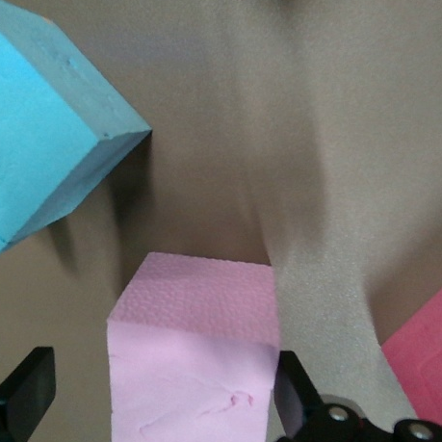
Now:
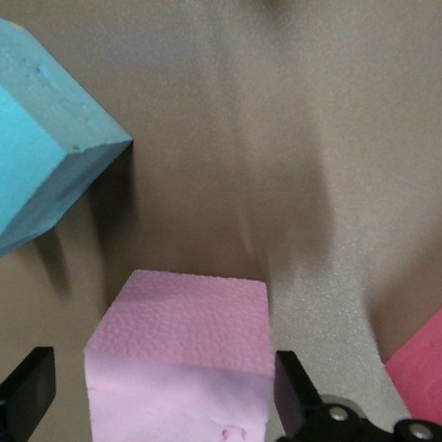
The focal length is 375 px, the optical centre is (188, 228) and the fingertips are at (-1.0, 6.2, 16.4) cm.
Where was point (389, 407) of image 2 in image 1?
[384, 387]
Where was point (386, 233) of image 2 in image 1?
[387, 222]
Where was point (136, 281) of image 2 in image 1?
[151, 262]
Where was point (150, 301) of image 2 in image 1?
[165, 280]
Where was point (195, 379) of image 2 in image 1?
[207, 349]
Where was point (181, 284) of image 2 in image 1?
[193, 266]
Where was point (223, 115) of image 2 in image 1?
[238, 108]
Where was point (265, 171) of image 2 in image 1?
[275, 162]
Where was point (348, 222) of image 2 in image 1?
[351, 212]
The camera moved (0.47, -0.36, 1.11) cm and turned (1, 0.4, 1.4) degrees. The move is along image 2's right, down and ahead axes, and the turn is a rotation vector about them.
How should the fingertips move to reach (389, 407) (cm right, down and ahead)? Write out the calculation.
Same point in image 1: (384, 387)
Lens distortion: small
With the camera's turn undone = (384, 387) rotated by (-1, -0.4, -1.4) degrees = (386, 389)
Shift in y = 389 − 407 = -18 px
Pixels from centre = 389 − 228 = 161 px
Depth = (focal length × move down − pixels from centre × move ahead) / shift = (375 × (-0.36) − 161 × 1.11) / (-18) = (-135 − 178.71) / (-18) = -313.71 / (-18) = 17.4 cm
Right of the camera = (x − centre x) × depth / focal length = (389 − 188) × 17.4 / 375 = 9.3 cm
Down from the camera = (y − centre y) × depth / focal length = (407 − 228) × 17.4 / 375 = 8.3 cm
Offset = (right, down, depth) − fingertips = (9.3, 8.3, 17.4) − (-1.0, 6.2, 16.4) = (10.3, 2.1, 1.0) cm
Between the fingers? no
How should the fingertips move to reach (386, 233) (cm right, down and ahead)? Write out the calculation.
Same point in image 1: (387, 222)
Lens distortion: small
With the camera's turn undone = (387, 222) rotated by (-1, -0.4, -1.4) degrees = (383, 224)
Shift in y = 224 − 233 = -9 px, too small to triangulate
Depth ≈ 15.0 cm
Right of the camera = (x − centre x) × depth / focal length = (386 − 188) × 15.0 / 375 = 7.9 cm
Down from the camera = (y − centre y) × depth / focal length = (233 − 228) × 15.0 / 375 = 0.2 cm
Offset = (right, down, depth) − fingertips = (7.9, 0.2, 15.0) − (-1.0, 6.2, 16.4) = (8.9, -6.0, -1.4) cm
Between the fingers? no
